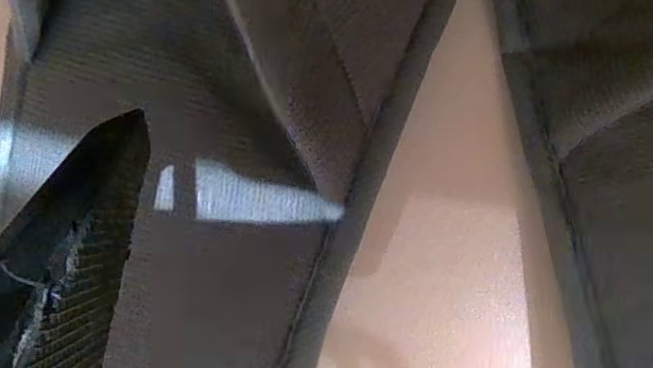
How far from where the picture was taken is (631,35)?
0.535 ft

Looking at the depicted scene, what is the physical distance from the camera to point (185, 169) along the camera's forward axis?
16.1cm

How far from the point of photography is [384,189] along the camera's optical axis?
17.3 centimetres

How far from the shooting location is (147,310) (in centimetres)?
16.2

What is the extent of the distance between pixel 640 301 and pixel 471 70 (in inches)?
2.85

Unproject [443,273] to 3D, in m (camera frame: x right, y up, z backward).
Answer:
(0.030, -0.022, -0.175)

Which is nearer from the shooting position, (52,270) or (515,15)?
(52,270)

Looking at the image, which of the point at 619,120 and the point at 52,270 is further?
the point at 619,120

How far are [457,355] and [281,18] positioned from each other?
0.095 metres

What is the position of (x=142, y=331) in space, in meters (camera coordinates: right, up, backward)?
(-0.042, -0.034, -0.162)

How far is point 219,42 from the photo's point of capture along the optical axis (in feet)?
0.529

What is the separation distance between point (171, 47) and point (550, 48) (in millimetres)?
95

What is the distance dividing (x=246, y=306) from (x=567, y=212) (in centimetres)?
8.3

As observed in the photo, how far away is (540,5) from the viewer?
0.174 meters

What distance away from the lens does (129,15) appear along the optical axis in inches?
6.32

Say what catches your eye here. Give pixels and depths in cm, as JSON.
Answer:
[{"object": "slippers", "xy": [355, 44], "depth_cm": 16.3}]

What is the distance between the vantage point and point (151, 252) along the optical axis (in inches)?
6.35

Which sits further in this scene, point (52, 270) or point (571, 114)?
point (571, 114)
